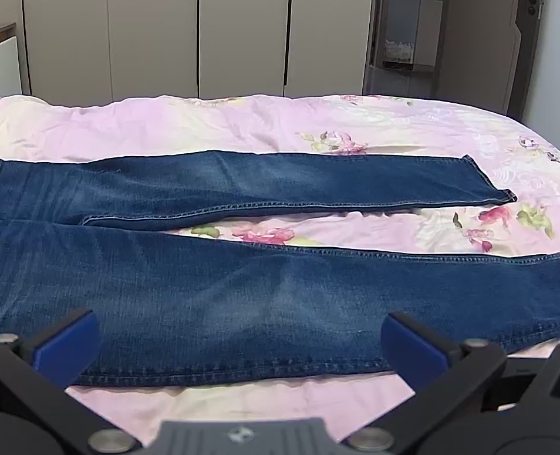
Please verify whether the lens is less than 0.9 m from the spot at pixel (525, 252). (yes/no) Yes.
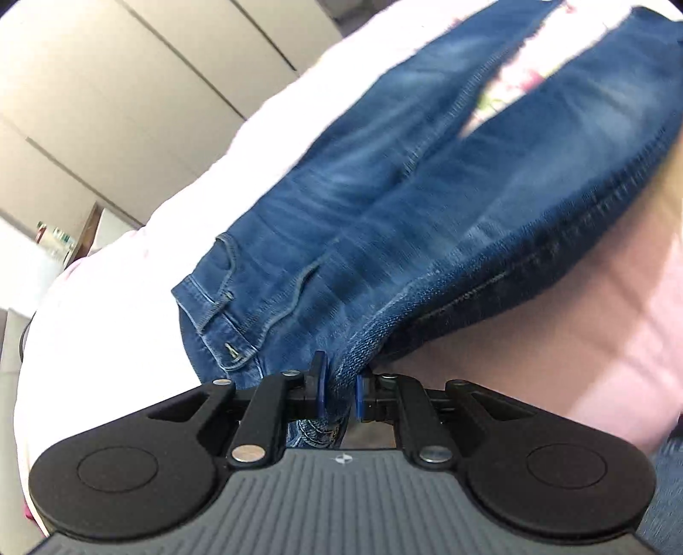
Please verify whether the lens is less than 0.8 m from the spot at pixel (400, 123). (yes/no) Yes.
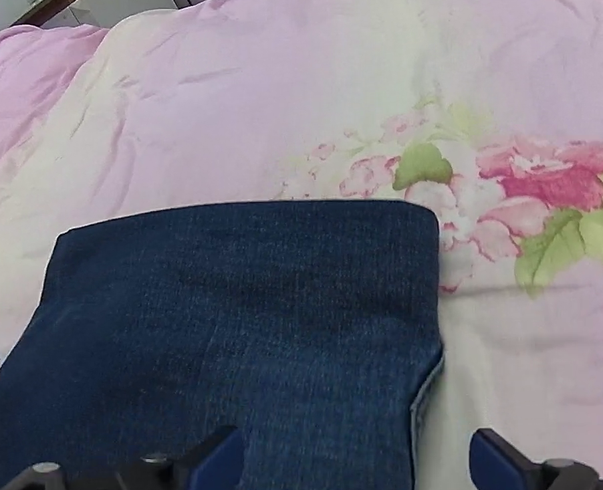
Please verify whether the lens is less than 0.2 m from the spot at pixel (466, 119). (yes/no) No.
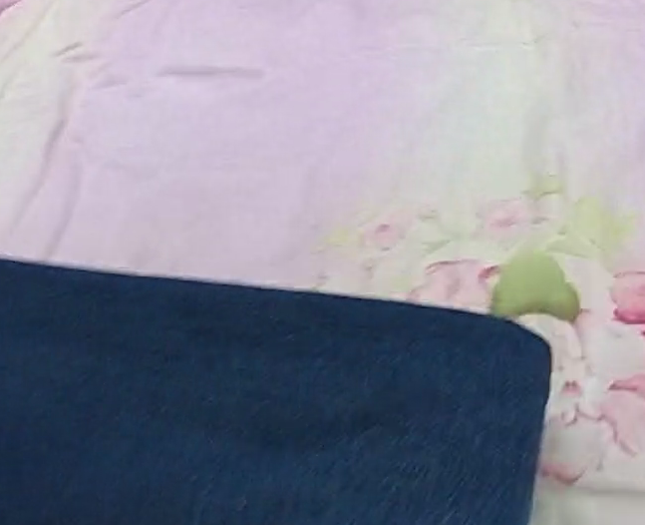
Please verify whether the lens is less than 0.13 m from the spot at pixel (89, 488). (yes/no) No.
